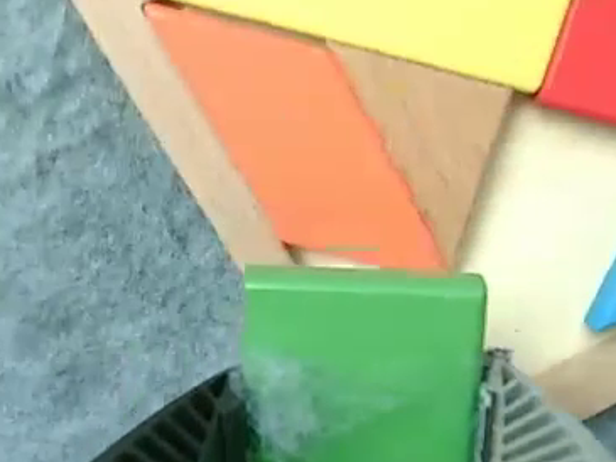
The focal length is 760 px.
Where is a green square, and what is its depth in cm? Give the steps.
Position in the image: (360, 358)
Edges: (243, 375), (478, 387)
Size in the image = √((478 - 243)² + (387 - 375)²) = 235 px
Physical size ≈ 3.6 cm
Distance = focal length × physical size / size in the image = 760 × 3.6 / 235 = 11.6 cm
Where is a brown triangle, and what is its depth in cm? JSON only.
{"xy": [436, 117], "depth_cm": 14.0}
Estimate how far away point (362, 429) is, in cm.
12.0
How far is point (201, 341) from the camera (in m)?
0.16
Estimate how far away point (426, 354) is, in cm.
11.7
